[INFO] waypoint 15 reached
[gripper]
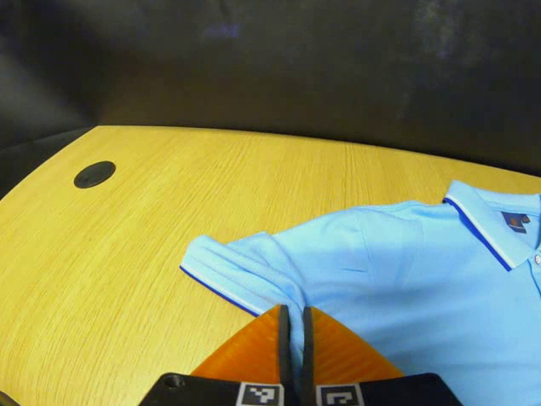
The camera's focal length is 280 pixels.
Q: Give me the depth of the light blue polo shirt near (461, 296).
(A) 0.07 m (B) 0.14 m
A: (B)
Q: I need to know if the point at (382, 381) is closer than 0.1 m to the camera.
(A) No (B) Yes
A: (B)
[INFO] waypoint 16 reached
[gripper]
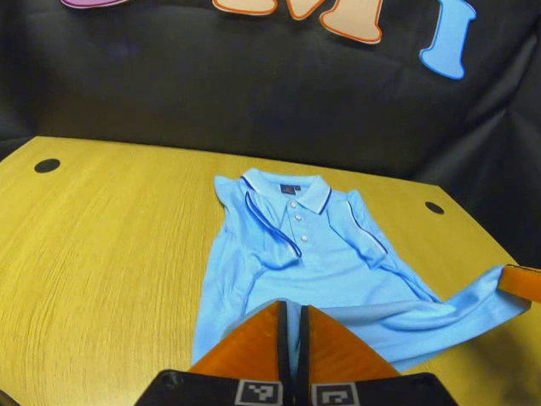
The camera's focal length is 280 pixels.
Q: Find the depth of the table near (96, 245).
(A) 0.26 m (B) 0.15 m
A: (A)
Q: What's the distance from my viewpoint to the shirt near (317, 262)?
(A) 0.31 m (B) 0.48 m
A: (A)
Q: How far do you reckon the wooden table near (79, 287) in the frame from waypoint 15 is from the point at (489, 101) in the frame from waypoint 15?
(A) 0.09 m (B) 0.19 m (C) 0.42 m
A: (C)
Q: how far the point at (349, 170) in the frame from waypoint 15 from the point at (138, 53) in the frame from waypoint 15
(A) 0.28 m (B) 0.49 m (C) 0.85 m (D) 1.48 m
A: (A)
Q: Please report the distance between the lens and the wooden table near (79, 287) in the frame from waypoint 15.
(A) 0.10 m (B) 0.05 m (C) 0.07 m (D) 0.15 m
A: (D)
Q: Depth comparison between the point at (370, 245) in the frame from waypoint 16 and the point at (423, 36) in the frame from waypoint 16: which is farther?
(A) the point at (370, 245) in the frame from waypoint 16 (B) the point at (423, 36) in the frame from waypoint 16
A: (B)
